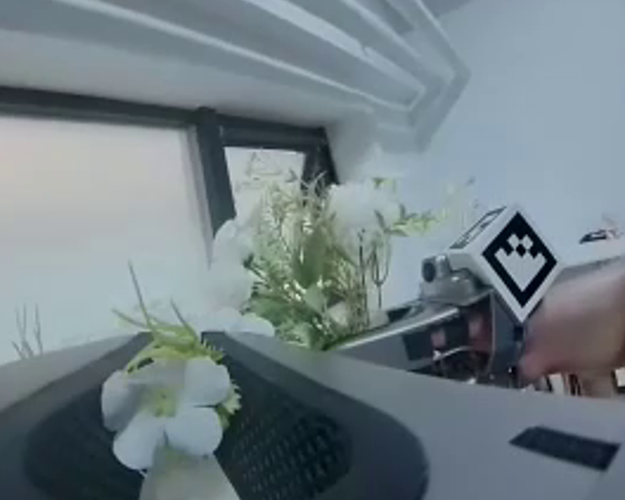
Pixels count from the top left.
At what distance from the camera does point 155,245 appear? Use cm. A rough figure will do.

I'd say 107cm.

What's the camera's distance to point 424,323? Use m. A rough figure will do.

That's 0.27m.

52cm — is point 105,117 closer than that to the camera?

no

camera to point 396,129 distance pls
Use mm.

That's 2217mm.

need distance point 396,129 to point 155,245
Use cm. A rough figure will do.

Close to 170cm.

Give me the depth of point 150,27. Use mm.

That's 728mm.

